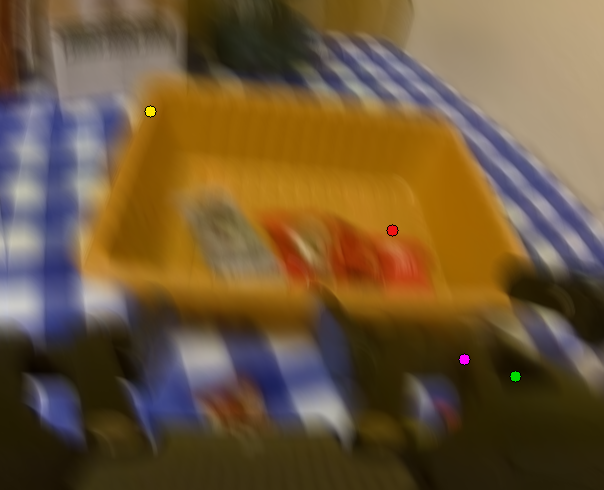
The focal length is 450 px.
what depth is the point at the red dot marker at About 37.5 cm.
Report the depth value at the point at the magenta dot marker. About 8.9 cm.
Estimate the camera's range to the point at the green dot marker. About 8.5 cm.
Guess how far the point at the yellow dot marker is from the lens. About 31.2 cm.
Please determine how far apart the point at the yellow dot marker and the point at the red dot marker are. About 21.7 cm.
